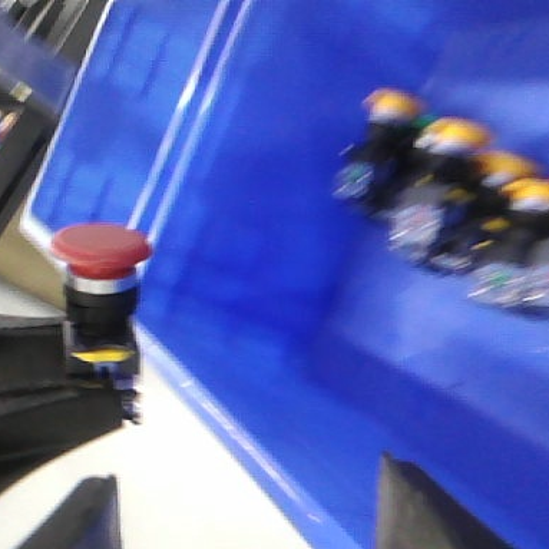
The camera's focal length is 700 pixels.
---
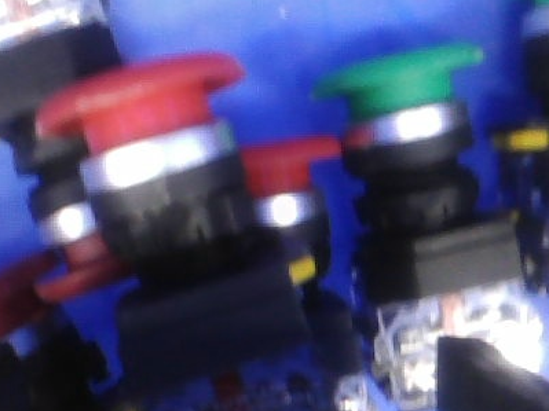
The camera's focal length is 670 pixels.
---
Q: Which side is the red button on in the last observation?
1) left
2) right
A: 1)
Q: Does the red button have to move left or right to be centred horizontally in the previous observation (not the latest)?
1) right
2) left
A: 1)
